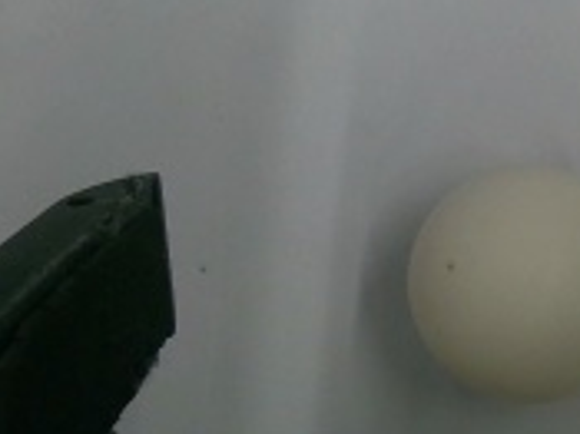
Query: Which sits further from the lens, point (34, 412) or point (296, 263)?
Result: Point (296, 263).
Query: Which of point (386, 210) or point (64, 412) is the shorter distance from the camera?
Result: Point (64, 412).
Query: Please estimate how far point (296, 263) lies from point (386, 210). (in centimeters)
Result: 2.1 centimetres.
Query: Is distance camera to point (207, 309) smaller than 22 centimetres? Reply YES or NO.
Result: YES.
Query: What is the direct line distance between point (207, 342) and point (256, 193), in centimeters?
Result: 3.3 centimetres.
